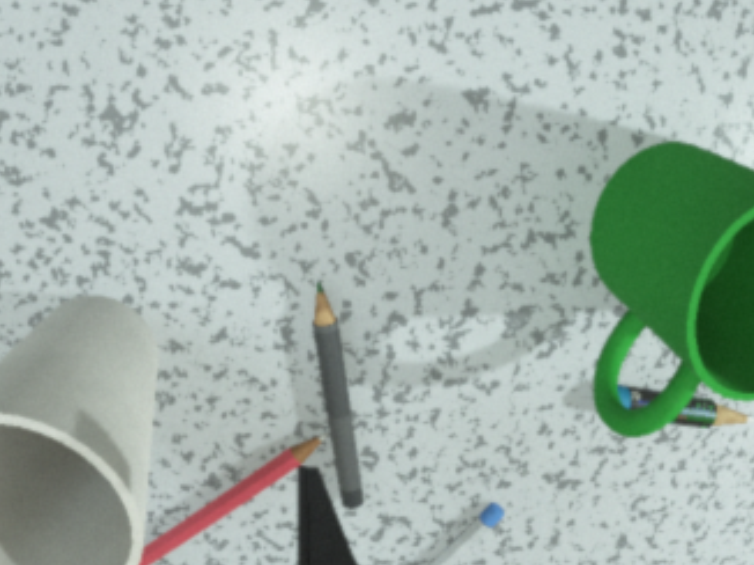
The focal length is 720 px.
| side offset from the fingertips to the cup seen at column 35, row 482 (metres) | left by 0.05 |
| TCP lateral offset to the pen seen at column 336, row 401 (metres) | right by 0.06 |
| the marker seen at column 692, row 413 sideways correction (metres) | right by 0.22 |
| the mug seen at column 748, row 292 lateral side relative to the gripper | right |
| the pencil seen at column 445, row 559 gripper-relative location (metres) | right by 0.11 / down by 0.13 / forward by 0.11 |
